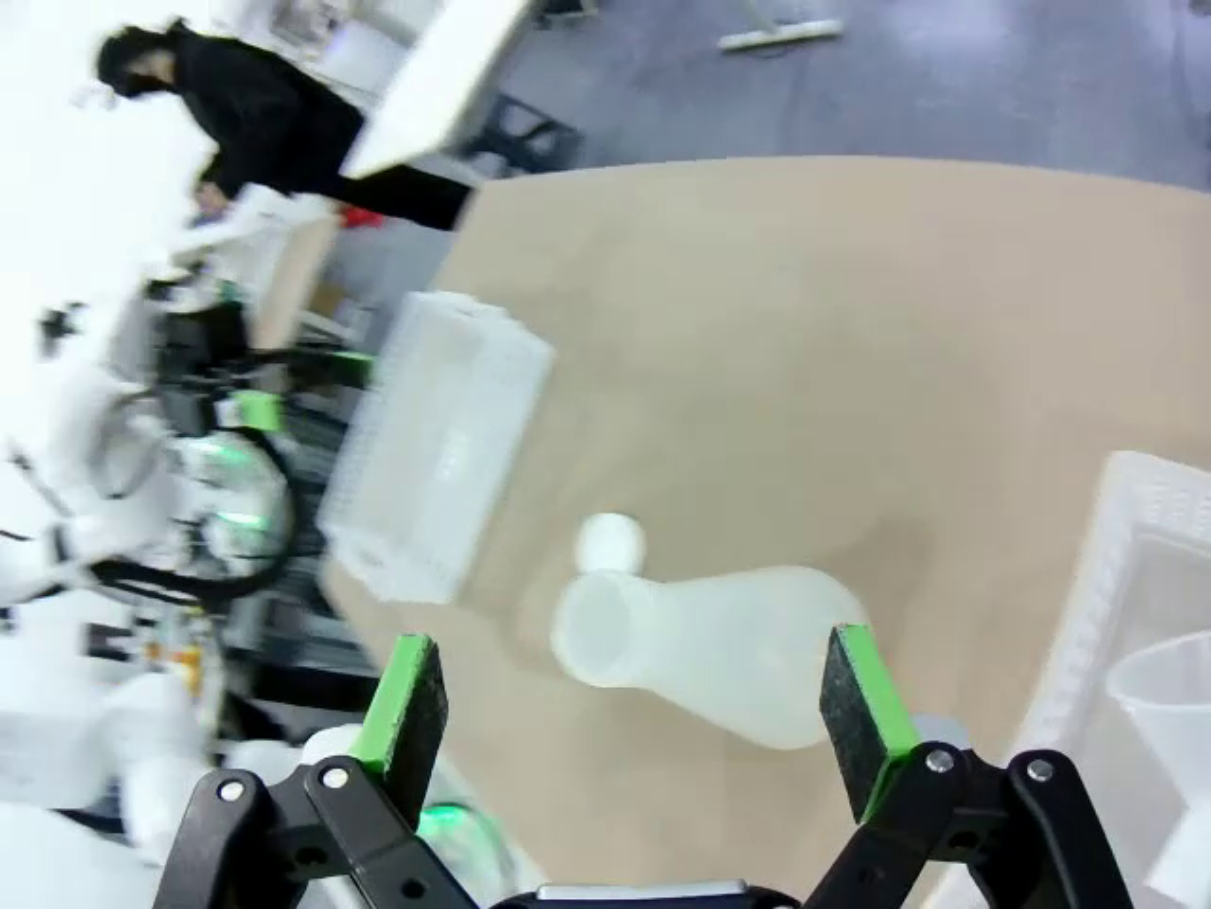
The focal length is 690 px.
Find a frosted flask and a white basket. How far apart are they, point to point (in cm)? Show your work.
Frosted flask: pixel (729, 644), depth ≈ 28.1 cm
White basket: pixel (385, 502), depth ≈ 76.2 cm
Difference in the image plane ≈ 31.1 cm
Depth difference = 76.2 - 28.1 = 48.1 cm
Straight-line distance = √(difference in the image plane² + depth difference²) = √(31.1² + 48.1²) = 57.3 cm
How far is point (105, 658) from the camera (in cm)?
302.0
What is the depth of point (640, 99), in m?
2.256
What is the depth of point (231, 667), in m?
1.632
